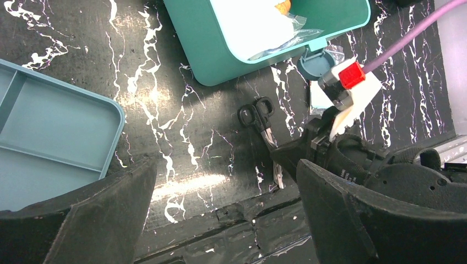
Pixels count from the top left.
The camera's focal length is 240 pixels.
**What lateral offset do the fingertips have to make up to be aligned with the tray at 62,122?**
Around 18.3 cm left.

**Is the tray at 62,122 still farther away than 4.9 cm along the line the tool tip is pointing? Yes or no?**
yes

**Exercise: find the lateral displacement from the fingertips to the scissors at 255,113.**
About 4.2 cm right.

**Along the gripper's pointing direction, how far is the fingertip plane from the scissors at 255,113?**
Roughly 17.4 cm.

